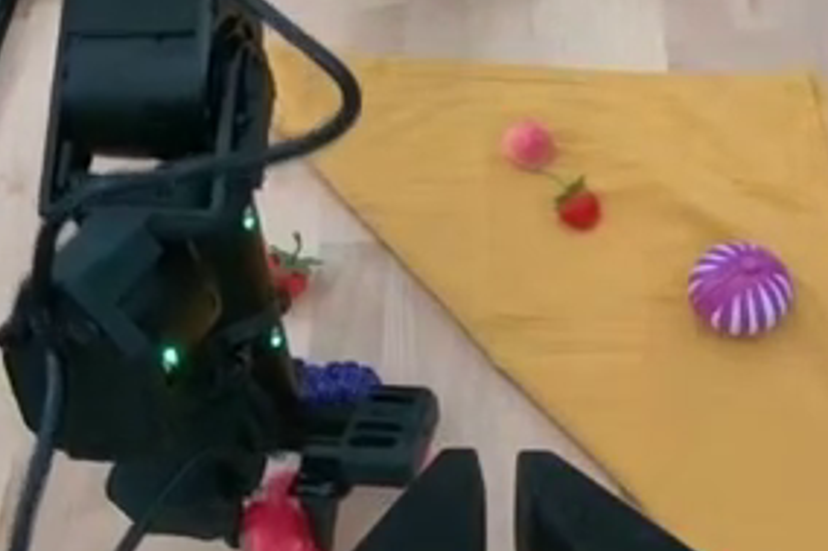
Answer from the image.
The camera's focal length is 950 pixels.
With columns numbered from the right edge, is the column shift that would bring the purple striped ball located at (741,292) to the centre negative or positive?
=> Positive
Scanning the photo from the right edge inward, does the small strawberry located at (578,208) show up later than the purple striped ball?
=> Yes
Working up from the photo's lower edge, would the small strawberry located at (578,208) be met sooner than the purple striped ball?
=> No
